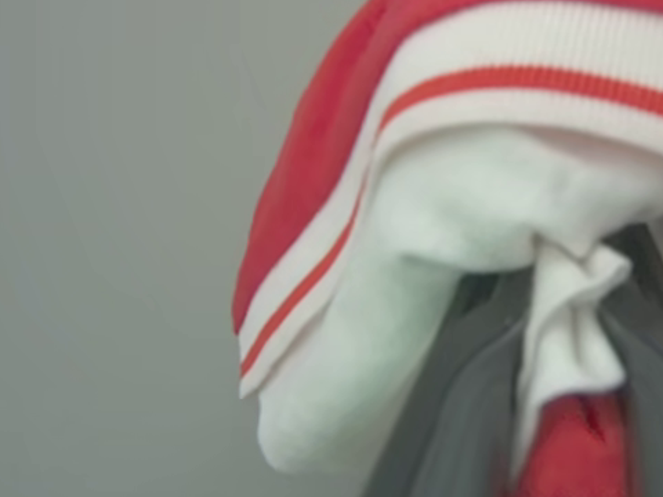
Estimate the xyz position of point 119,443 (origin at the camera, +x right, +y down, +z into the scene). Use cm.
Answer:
(-13.6, 13.0, 53.3)

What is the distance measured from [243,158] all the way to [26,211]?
0.116 meters

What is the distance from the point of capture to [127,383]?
508 millimetres

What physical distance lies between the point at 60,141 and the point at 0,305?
0.103m

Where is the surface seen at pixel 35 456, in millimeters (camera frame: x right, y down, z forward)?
(-179, 129, 510)

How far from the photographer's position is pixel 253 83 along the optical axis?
1.405ft

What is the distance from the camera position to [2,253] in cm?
43.1

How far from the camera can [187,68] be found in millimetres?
412

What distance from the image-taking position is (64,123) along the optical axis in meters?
0.406

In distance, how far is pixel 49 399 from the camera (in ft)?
1.617

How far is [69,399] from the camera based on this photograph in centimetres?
49.8

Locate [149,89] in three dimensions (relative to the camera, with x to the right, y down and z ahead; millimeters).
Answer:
(-98, -90, 411)

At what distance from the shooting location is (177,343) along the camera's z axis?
1.666ft

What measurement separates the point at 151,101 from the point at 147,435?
246mm

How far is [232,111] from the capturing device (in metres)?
0.434
